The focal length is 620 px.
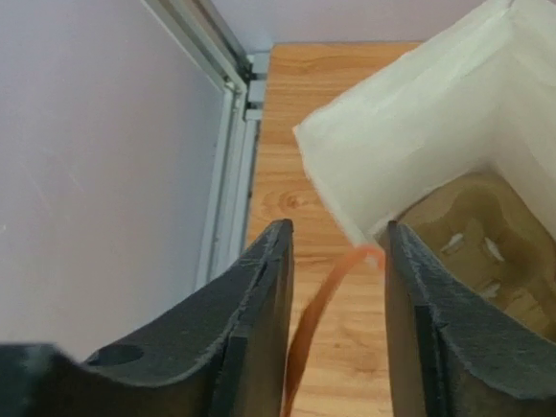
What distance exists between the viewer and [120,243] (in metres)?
0.466

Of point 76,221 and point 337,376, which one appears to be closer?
point 76,221

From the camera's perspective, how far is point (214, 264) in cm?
56.8

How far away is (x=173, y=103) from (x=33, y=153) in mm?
172

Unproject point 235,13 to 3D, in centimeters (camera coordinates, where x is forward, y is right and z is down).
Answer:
(53.9, -3.6, -17.0)

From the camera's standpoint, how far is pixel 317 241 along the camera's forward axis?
1.715ft

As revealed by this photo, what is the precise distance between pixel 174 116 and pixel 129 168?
0.264 ft

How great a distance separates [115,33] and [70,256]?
6.22 inches

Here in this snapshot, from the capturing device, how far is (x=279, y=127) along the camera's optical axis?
1.834ft

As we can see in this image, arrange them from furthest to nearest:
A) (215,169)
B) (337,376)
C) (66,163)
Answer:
(215,169) → (337,376) → (66,163)

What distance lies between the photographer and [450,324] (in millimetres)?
85

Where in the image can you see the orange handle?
(312, 314)

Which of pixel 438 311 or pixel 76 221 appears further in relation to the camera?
pixel 76 221

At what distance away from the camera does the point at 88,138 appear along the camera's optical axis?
42.3 cm

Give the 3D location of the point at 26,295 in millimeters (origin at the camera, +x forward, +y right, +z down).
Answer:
(377, -143, 49)

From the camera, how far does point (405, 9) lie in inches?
19.46

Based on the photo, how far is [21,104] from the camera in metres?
0.364

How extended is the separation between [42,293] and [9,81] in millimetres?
126

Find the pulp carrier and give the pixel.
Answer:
(503, 257)
